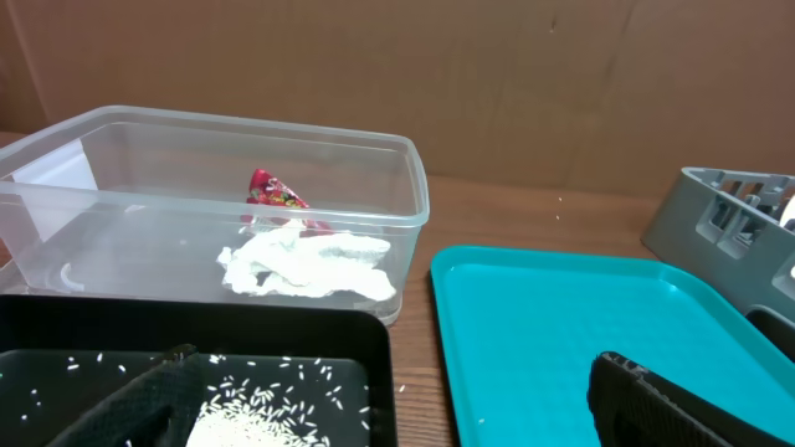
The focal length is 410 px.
Question: How far does the TCP still need to travel forward to reach the level of the black tray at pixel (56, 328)?
[1] 5.4 in
[2] 2.4 in
[3] 3.6 in
[4] 1.6 in
Answer: [1] 5.4 in

Question: How far left or right should I steer the arm to line up with the black tray?
[1] left by 8.9 in
[2] right by 8.9 in
Answer: [1] left by 8.9 in

